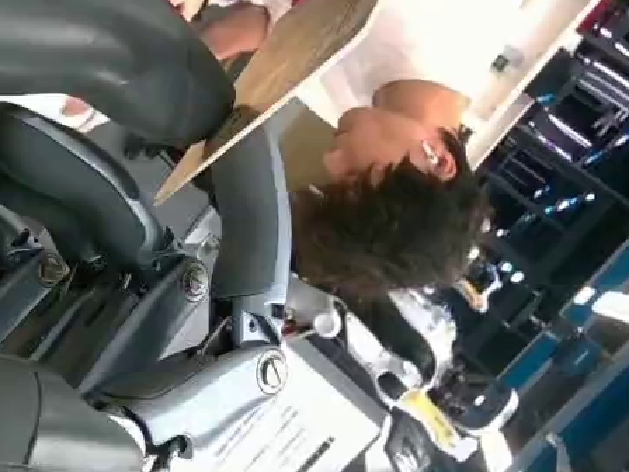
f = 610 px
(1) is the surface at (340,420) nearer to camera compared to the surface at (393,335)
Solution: nope
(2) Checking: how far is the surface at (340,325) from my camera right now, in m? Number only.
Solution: 1.91
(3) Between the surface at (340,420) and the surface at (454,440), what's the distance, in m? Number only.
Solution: 5.11
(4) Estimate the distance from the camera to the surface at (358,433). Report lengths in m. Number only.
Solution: 6.88
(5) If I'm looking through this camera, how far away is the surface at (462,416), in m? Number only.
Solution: 2.04
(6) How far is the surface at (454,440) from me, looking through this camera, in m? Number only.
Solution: 2.06
